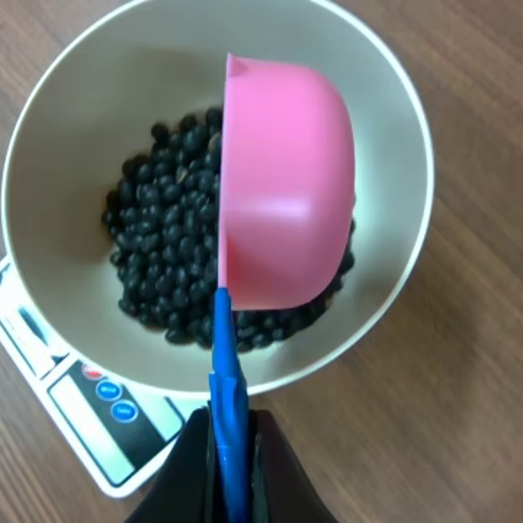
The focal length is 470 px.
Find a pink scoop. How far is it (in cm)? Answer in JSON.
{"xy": [286, 164], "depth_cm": 12.2}
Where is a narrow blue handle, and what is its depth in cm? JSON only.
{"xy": [228, 382], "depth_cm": 8.0}
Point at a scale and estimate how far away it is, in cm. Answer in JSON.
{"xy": [118, 422], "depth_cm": 25.0}
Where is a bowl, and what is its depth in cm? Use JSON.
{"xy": [134, 74], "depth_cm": 22.0}
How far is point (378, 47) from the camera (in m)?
0.17
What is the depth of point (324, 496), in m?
0.24
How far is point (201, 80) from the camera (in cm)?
23.5
